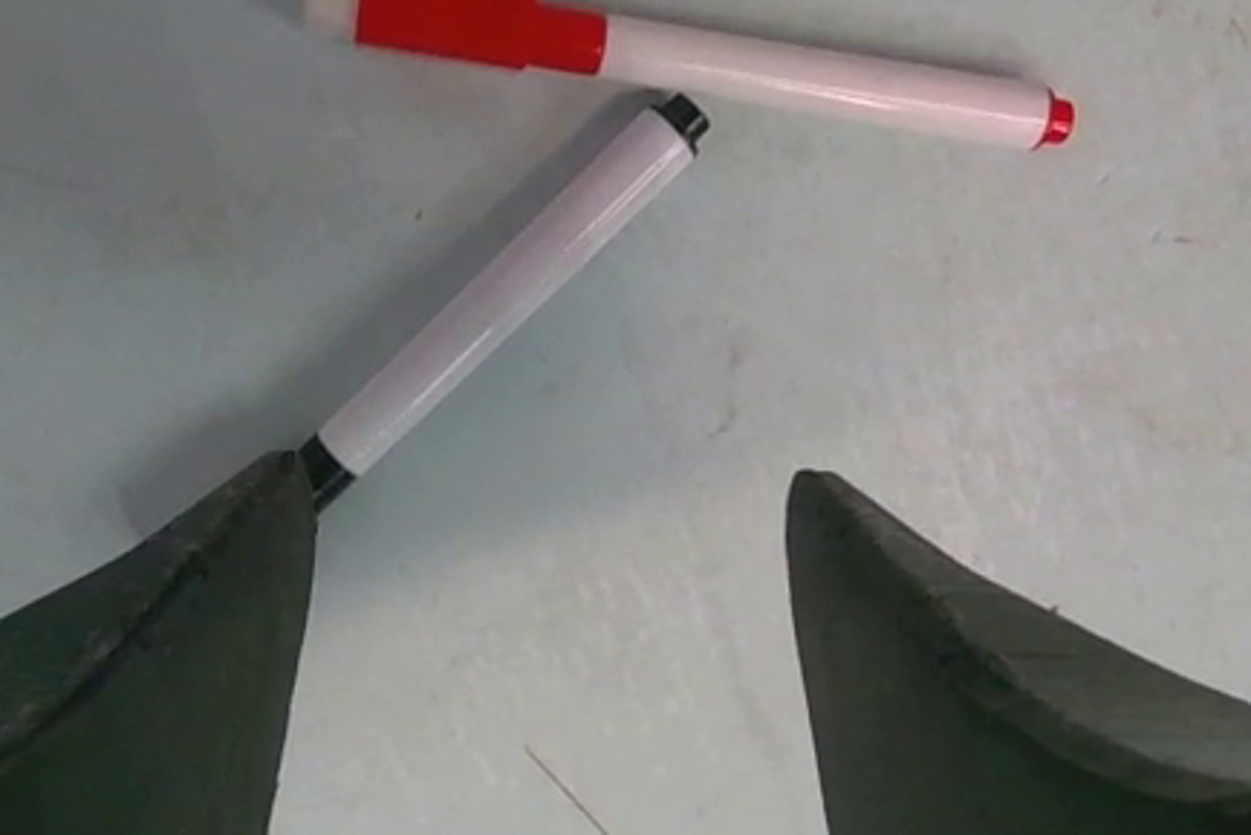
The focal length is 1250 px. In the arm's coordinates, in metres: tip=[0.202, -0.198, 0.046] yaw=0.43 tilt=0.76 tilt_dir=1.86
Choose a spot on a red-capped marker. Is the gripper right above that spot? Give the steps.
Red-capped marker: at (408, 4)
Going straight down, the gripper lands at: (511, 432)
Offset right in the image: about -0.015 m
Offset up in the image: about 0.061 m
Image right, in the arm's axes = (cos(yaw), sin(yaw)) = (cos(0.43), sin(0.43)) = (0.909, 0.417)
Image up, in the arm's axes = (-sin(yaw), cos(yaw)) = (-0.417, 0.909)
Move = offset right * image right + offset up * image up = -0.015 * (0.909, 0.417) + 0.061 * (-0.417, 0.909) = (-0.039, 0.049) m
Goal = tip + move = (0.202, -0.198) + (-0.039, 0.049) = (0.163, -0.149) m
Distance to move = sqrt((-0.039)^2 + 0.049^2) = 0.063 m
Lined up (within 0.02 m)? 0.063 >= 0.02, so no
